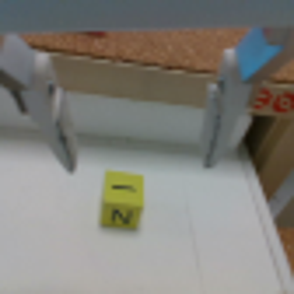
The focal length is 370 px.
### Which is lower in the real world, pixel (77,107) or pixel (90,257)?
Pixel (90,257).

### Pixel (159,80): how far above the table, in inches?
3.7 inches.

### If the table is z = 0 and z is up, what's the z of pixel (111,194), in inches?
1.3 inches.

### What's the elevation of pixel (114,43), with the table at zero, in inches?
4.4 inches.

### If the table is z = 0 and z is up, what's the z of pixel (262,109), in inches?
3.1 inches.

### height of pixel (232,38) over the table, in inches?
4.3 inches.

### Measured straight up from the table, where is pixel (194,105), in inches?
2.8 inches.

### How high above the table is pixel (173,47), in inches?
4.4 inches.

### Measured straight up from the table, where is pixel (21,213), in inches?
0.0 inches.

